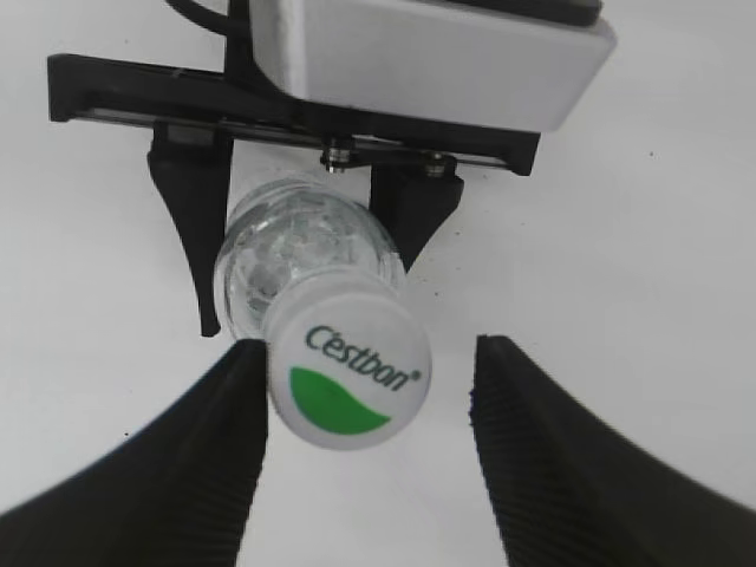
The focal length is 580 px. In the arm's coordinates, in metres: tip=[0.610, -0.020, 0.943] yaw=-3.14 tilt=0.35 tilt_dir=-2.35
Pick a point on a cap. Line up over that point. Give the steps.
Cap: at (351, 372)
Going straight down, the gripper lands at: (375, 383)
Gap right in the image ≈ -0.009 m
Gap up in the image ≈ 0.011 m
Image right, in the arm's axes = (cos(yaw), sin(yaw)) = (cos(-3.14), sin(-3.14)) = (-1.000, -0.002)
Image up, in the arm's axes = (-sin(yaw), cos(yaw)) = (0.002, -1.000)
Move = gap right × image right + gap up × image up = -0.009 × (-1.000, -0.002) + 0.011 × (0.002, -1.000) = (0.009, -0.011) m
New position = tip + move = (0.610, -0.020) + (0.009, -0.011) = (0.619, -0.031) m
Distance to move = √(0.009² + (-0.011)²) = 0.014 m
Lined up before moving (within 0.02 m)? 0.014 < 0.02, so yes
